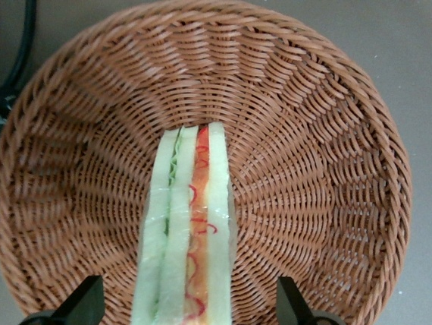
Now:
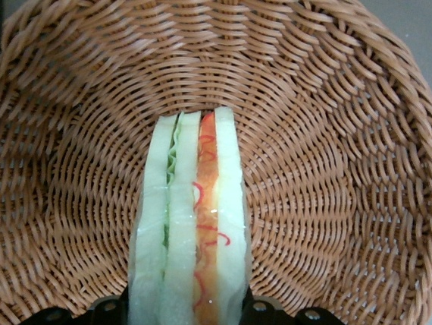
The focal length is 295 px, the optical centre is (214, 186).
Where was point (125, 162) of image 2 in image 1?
[139, 169]
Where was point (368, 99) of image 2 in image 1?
[339, 113]
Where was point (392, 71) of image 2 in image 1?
[355, 93]
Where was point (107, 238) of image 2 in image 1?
[125, 232]
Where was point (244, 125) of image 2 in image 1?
[238, 136]
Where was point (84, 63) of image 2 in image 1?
[106, 88]
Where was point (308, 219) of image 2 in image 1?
[293, 213]
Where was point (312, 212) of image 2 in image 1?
[297, 207]
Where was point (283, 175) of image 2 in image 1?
[272, 176]
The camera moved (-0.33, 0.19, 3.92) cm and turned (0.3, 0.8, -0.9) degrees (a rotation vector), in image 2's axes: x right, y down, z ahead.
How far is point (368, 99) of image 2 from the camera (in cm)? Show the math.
In image 1: (339, 113)
Lens distortion: small
Corrected for the turn = (339, 113) rotated by (-0.3, -0.8, 0.9) degrees = (335, 117)
Disparity in x = 335 - 368 = -33 px
Pixels from centre = 335 - 214 = 121 px
Depth = (focal length * move right - pixels from centre * move ahead) / disparity = (295 * (-0.33) - 121 * 3.92) / (-33) = (-97.35 - 474.32) / (-33) = -571.67 / (-33) = 17.3 cm
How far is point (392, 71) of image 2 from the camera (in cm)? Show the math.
In image 1: (355, 93)
Lens distortion: small
Corrected for the turn = (355, 93) rotated by (-0.3, -0.8, 0.9) degrees = (351, 97)
Disparity in x = 351 - 392 = -41 px
Pixels from centre = 351 - 214 = 137 px
Depth = (focal length * move right - pixels from centre * move ahead) / disparity = (295 * (-0.33) - 137 * 3.92) / (-41) = (-97.35 - 537.04) / (-41) = -634.39 / (-41) = 15.5 cm
